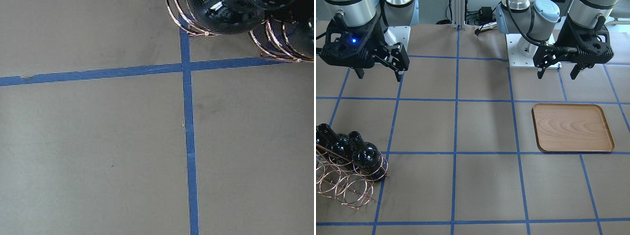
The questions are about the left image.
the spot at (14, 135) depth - 0.482 meters.
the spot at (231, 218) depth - 0.519 meters.
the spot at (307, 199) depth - 0.523 meters.
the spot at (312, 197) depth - 0.523 meters.
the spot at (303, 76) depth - 0.498 meters.
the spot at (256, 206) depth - 0.519 meters.
